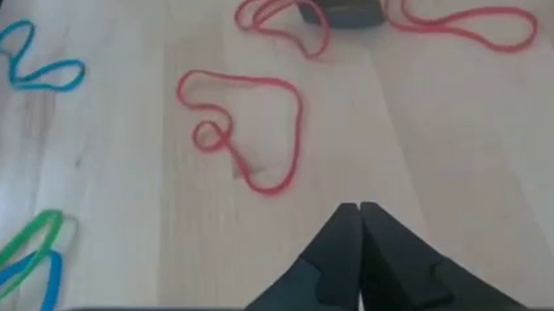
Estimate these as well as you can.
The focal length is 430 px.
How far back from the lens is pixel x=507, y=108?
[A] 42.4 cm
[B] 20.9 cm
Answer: [B] 20.9 cm
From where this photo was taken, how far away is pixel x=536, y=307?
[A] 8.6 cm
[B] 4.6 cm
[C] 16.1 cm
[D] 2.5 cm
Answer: [C] 16.1 cm
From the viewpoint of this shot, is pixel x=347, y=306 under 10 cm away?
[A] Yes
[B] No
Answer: [A] Yes
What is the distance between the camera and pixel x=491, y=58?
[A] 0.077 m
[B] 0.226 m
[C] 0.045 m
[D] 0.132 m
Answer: [B] 0.226 m
